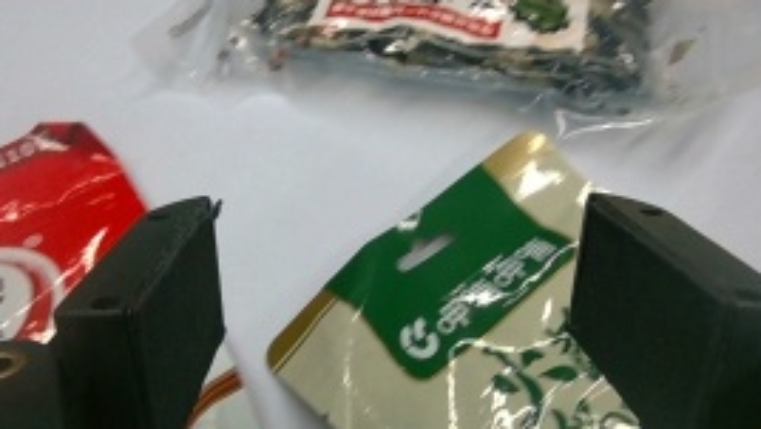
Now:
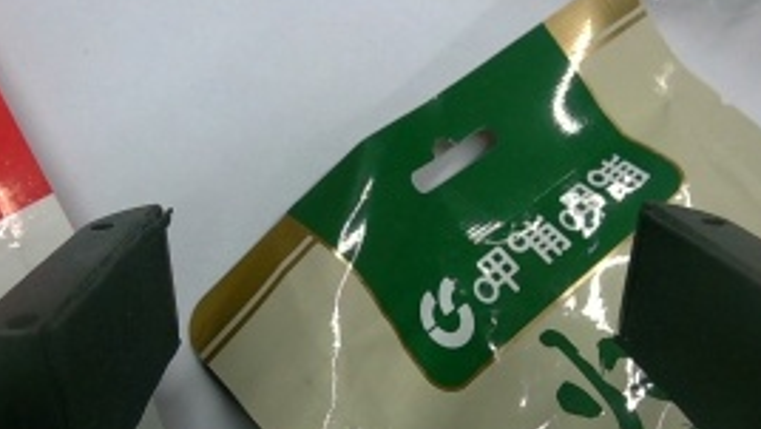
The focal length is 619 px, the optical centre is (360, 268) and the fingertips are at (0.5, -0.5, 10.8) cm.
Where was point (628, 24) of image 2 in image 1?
[542, 157]
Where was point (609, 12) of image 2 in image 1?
[528, 152]
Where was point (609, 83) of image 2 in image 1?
[530, 195]
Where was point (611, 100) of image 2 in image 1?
[532, 205]
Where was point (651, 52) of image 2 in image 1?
[560, 173]
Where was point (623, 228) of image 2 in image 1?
[537, 282]
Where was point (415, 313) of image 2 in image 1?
[397, 339]
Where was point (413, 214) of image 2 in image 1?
[398, 283]
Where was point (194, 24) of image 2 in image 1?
[269, 189]
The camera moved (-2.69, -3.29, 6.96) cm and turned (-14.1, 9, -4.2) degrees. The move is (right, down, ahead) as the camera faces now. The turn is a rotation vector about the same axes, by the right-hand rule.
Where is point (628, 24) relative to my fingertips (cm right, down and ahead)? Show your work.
In image 1: (542, 157)
Lens distortion: small
Without the rotation = (542, 157) rotated by (14.1, -9, 4.2) degrees = (463, 7)
Disparity in x = 463 - 628 = -165 px
Pixels from centre = 463 - 360 = 103 px
Depth = (focal length * move right - pixels from centre * move ahead) / disparity = (619 * (-2.69) - 103 * 6.96) / (-165) = (-1665.11 - 716.88) / (-165) = -2381.99 / (-165) = 14.4 cm
Right of the camera = (x - centre x) * depth / focal length = (628 - 360) * 14.4 / 619 = 6.2 cm
Down from the camera = (y - centre y) * depth / focal length = (24 - 268) * 14.4 / 619 = -5.7 cm
Offset = (right, down, depth) - fingertips = (6.2, -5.7, 14.4) - (0.5, -0.5, 10.8) = (5.7, -5.2, 3.6) cm
Is that point where the fingertips would close? no
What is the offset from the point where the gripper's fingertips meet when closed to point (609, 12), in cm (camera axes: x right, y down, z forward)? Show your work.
In image 1: (528, 152)
Lens distortion: small
Without the rotation = (528, 152) rotated by (14.1, -9, 4.2) degrees = (450, 0)
Disparity in x = 450 - 609 = -159 px
Pixels from centre = 450 - 360 = 90 px
Depth = (focal length * move right - pixels from centre * move ahead) / disparity = (619 * (-2.69) - 90 * 6.96) / (-159) = (-1665.11 - 626.4) / (-159) = -2291.51 / (-159) = 14.4 cm
Right of the camera = (x - centre x) * depth / focal length = (609 - 360) * 14.4 / 619 = 5.8 cm
Down from the camera = (y - centre y) * depth / focal length = (12 - 268) * 14.4 / 619 = -6.0 cm
Offset = (right, down, depth) - fingertips = (5.8, -6.0, 14.4) - (0.5, -0.5, 10.8) = (5.3, -5.5, 3.6) cm
Is that point where the fingertips would close? no
